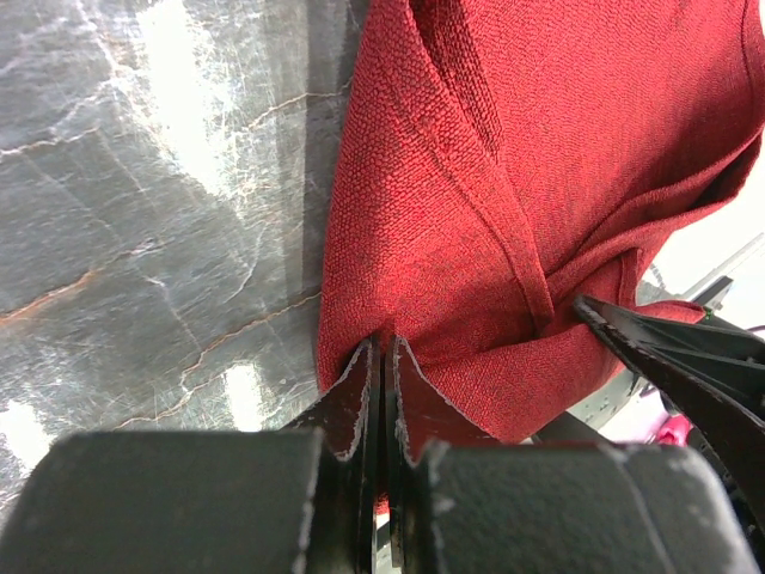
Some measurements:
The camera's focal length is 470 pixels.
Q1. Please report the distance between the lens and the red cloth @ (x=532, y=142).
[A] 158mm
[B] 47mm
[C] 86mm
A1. [A] 158mm

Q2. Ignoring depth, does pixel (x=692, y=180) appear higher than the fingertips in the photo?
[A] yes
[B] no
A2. [A] yes

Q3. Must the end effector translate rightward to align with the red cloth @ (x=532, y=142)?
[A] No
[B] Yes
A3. [B] Yes

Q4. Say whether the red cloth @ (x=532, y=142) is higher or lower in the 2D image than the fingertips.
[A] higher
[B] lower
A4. [A] higher

